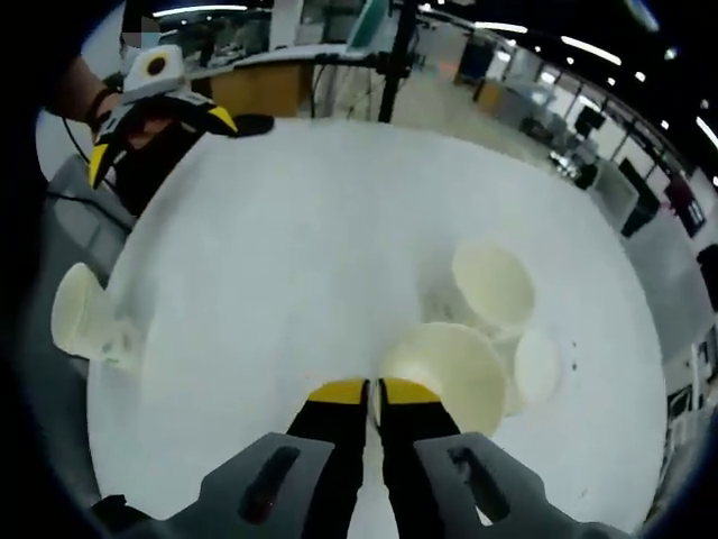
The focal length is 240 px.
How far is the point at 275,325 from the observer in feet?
0.61

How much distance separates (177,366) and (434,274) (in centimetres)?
26.4

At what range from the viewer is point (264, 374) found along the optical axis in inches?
6.34

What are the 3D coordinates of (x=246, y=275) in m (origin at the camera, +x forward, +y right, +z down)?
(0.204, -0.117, 0.002)

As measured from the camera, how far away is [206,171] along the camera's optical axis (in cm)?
27.9

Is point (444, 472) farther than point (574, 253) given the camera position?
No

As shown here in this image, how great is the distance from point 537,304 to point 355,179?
0.955 feet

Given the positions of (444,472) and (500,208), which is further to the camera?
(500,208)

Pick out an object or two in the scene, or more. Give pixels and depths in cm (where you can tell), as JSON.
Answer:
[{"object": "white table", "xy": [281, 225], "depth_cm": 24.2}, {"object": "tripod", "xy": [393, 56]}, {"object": "biggest-looking cup", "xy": [449, 376]}, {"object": "separate cup", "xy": [84, 314]}]

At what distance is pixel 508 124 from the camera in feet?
11.03

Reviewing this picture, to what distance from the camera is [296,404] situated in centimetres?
15.4

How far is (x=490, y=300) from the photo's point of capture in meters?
0.13

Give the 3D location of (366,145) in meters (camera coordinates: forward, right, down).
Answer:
(0.366, -0.006, -0.218)

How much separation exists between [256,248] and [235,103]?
1.85 m

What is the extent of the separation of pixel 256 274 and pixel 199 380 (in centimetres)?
11.2

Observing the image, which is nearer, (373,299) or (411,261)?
(373,299)

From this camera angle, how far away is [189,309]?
17.3cm

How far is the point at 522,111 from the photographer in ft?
10.00
